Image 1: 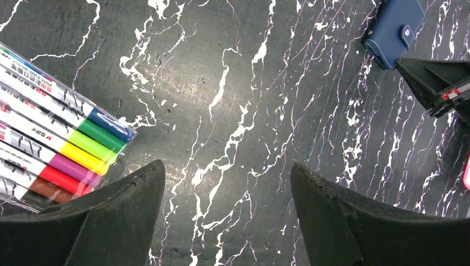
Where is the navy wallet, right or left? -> right
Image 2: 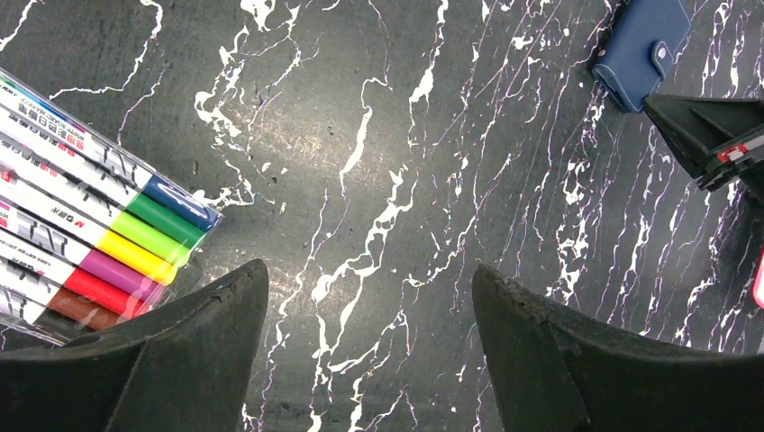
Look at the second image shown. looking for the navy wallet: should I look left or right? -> right
